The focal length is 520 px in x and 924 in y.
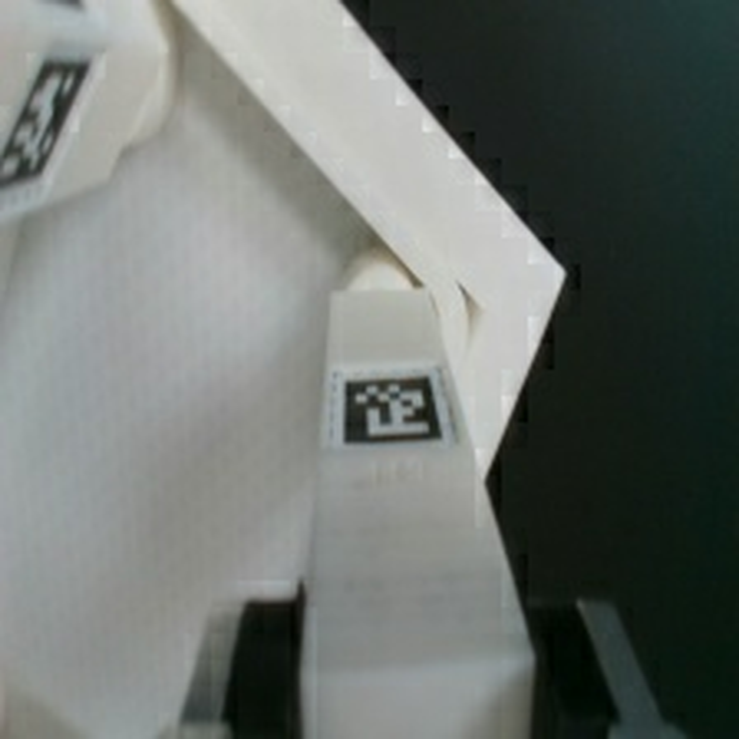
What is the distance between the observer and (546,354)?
0.687 ft

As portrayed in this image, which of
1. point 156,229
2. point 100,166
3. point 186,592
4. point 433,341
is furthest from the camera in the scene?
point 186,592

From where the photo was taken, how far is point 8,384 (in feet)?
0.659

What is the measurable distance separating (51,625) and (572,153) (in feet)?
0.772

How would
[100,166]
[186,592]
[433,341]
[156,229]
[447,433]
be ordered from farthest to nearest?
1. [186,592]
2. [156,229]
3. [100,166]
4. [433,341]
5. [447,433]

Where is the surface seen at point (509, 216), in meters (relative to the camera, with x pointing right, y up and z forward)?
(0.045, 0.028, 0.172)

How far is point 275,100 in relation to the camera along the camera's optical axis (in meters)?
0.164

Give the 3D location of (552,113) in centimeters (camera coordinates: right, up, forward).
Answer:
(6.6, 5.3, 19.5)

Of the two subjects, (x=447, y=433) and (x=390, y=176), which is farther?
(x=390, y=176)

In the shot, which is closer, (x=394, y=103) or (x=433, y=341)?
(x=433, y=341)

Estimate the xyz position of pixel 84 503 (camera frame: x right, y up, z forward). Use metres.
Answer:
(-0.117, -0.031, 0.210)

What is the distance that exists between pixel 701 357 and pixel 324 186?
6.13 inches

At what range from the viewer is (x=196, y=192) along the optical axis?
195 millimetres

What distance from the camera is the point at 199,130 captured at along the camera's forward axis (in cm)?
19.2

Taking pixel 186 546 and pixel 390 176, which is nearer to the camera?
pixel 390 176

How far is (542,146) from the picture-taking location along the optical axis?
0.197 meters

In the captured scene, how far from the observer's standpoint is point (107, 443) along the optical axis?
8.17 inches

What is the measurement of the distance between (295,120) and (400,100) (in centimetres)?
3.4

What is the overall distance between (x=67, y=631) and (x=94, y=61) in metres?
0.152

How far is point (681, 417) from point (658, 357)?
0.019 m

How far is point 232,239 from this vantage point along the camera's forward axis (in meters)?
0.198

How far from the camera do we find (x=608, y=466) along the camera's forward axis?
0.217 meters

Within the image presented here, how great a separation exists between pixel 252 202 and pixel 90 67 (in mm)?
75
